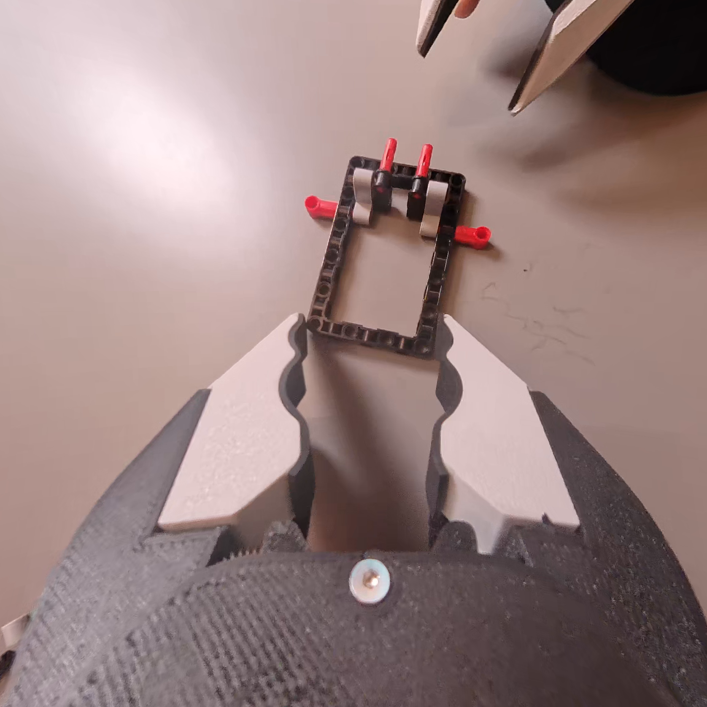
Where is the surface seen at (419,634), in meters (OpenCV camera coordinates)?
(0.009, 0.037, 0.045)

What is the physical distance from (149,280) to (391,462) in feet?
0.475

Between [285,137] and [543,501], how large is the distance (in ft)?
0.636

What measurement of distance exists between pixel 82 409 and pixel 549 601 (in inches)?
7.58

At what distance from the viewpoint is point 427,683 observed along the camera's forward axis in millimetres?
41

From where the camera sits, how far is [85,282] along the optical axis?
17.5 cm

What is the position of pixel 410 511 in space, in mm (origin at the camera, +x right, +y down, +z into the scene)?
(25, 67, 143)

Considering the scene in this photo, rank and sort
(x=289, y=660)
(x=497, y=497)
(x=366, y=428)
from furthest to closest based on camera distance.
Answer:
(x=366, y=428)
(x=497, y=497)
(x=289, y=660)

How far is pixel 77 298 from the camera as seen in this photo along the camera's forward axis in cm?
17.4

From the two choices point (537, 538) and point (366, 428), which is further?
point (366, 428)

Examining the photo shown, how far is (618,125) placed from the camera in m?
0.159

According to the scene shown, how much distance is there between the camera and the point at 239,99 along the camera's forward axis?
183mm

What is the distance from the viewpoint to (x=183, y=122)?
0.605 ft

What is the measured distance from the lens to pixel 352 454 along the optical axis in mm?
149

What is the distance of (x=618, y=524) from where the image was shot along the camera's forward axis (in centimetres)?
5.9

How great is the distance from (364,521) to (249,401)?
0.086 m

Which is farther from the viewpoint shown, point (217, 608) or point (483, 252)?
point (483, 252)

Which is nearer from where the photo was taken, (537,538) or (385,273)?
(537,538)

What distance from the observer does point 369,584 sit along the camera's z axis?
0.053 metres

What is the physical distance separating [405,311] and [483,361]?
61 millimetres

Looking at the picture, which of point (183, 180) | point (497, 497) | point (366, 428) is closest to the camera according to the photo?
point (497, 497)

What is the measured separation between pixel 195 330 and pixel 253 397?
9.1cm

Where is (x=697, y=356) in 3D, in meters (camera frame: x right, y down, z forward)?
(0.150, 0.002, 0.139)
